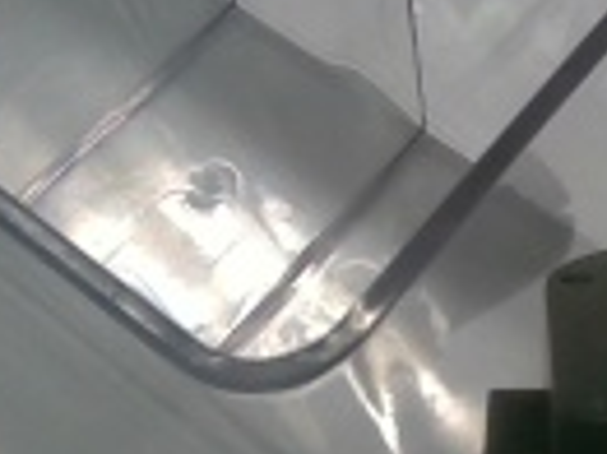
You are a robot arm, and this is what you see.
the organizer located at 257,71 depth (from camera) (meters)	0.178
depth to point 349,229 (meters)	0.161
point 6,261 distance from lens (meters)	0.166
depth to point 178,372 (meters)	0.148
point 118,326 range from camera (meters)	0.156
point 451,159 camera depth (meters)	0.164
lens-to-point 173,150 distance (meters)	0.172
